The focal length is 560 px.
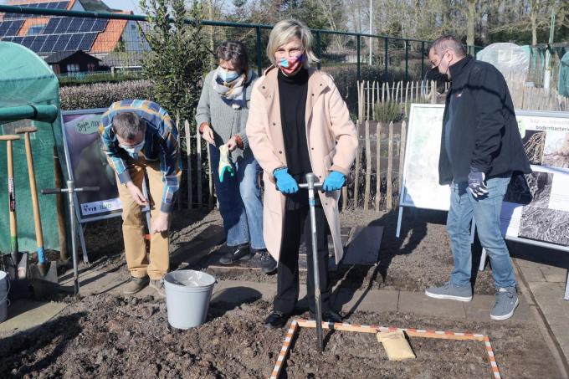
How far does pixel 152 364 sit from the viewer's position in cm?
334

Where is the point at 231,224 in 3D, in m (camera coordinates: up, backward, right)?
(-0.32, -5.11, -0.48)

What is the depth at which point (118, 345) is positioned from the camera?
3609 mm

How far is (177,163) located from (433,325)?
217 cm

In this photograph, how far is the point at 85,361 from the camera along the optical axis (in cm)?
343

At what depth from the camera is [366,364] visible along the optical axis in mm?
3268

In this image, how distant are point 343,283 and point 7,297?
2.61 m

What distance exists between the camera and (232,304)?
4.25 m

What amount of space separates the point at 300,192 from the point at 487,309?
1654 millimetres

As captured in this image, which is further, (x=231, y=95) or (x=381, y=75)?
(x=381, y=75)

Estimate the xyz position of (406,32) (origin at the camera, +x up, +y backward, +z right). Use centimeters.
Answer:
(940, -3347, 727)

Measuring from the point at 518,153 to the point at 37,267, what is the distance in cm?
371

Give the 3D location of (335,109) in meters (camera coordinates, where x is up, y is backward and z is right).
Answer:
(0.49, -3.44, 0.31)

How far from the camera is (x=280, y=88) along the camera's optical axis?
3.44 metres

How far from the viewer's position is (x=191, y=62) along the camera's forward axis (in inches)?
251

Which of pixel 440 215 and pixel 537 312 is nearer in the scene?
pixel 537 312

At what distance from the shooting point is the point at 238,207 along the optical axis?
5086 millimetres

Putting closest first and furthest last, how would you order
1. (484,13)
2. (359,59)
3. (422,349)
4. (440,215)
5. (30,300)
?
1. (422,349)
2. (30,300)
3. (440,215)
4. (359,59)
5. (484,13)

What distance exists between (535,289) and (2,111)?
4410 millimetres

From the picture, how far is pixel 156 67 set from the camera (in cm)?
639

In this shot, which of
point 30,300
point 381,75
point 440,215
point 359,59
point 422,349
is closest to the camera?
point 422,349

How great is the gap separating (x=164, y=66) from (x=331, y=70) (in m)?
10.7

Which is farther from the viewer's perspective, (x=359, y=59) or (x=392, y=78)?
(x=392, y=78)
